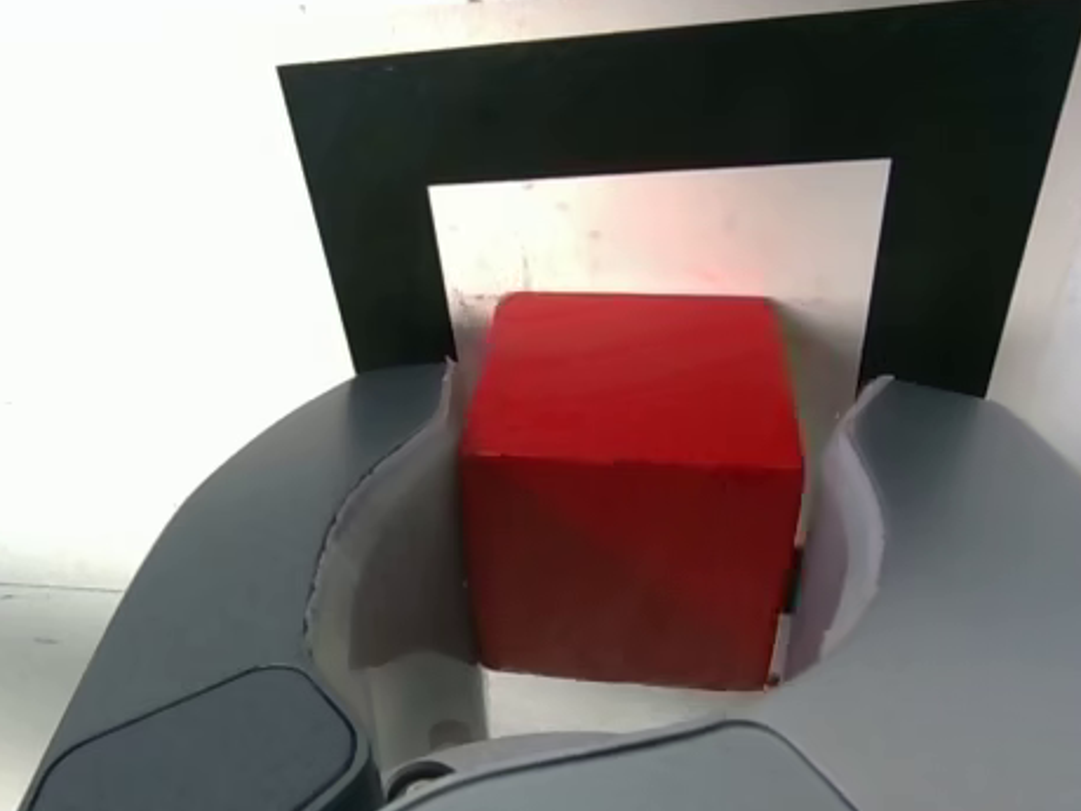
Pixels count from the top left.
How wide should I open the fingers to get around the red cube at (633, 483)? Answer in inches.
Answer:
roughly 1.6 inches
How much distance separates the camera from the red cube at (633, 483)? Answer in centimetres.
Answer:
roughly 10.8 centimetres
